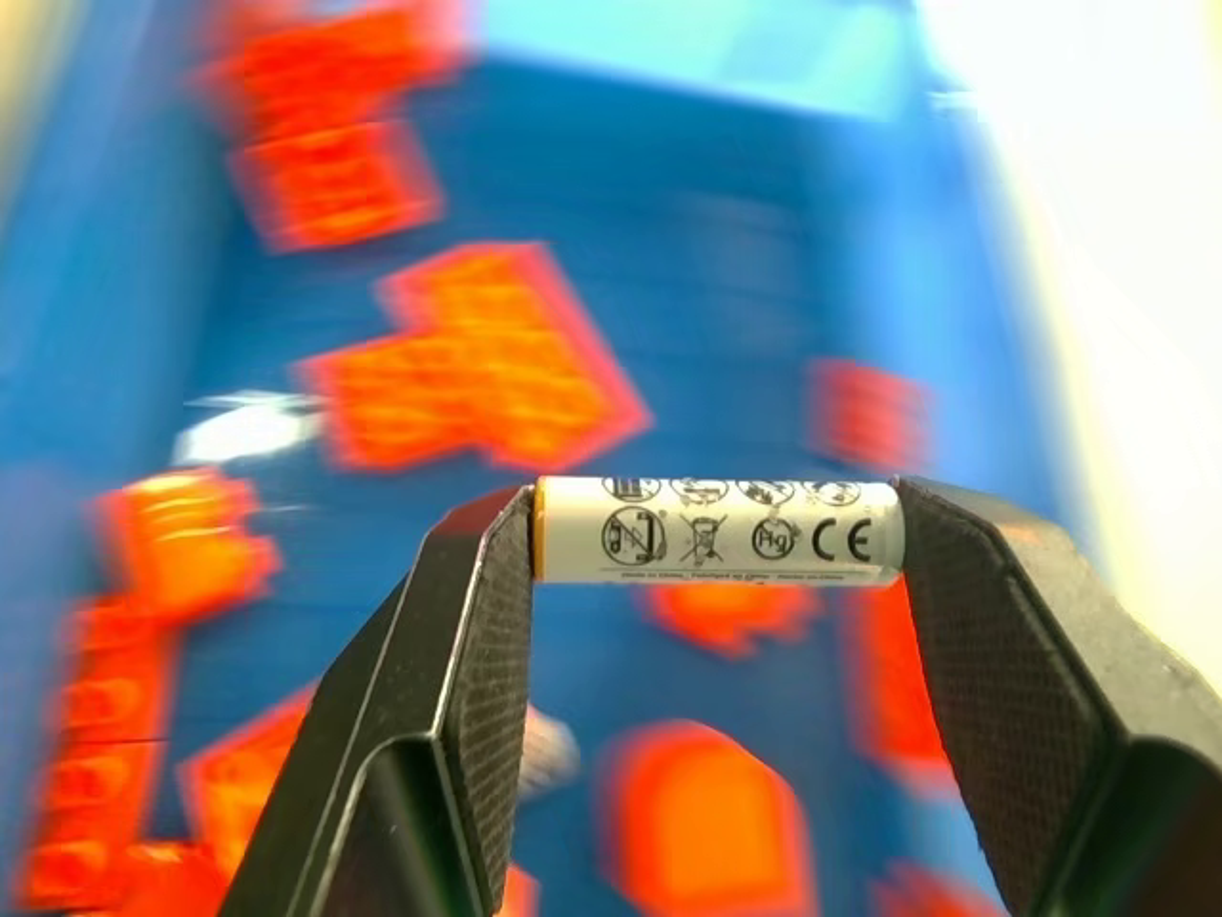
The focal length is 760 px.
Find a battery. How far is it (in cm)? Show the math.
Pixel: (718, 532)
Edge pixels: (533, 529), (905, 532)
Size in pixels = √((905 - 533)² + (532 - 529)²) = 372 px
Physical size ≈ 4.8 cm
Distance from the camera = focal length × physical size / size in pixels = 760 × 4.8 / 372 = 9.8 cm
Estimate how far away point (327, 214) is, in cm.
19.6
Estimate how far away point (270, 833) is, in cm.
5.4
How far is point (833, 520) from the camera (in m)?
0.096
